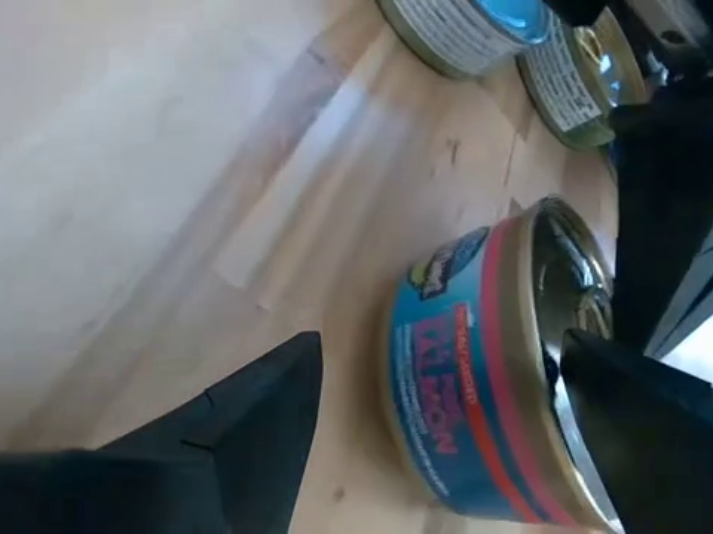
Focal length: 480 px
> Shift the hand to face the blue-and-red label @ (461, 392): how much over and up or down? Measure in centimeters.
right 0.3 centimeters; down 1.0 centimeters
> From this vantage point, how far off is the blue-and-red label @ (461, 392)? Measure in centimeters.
roughly 11.1 centimeters
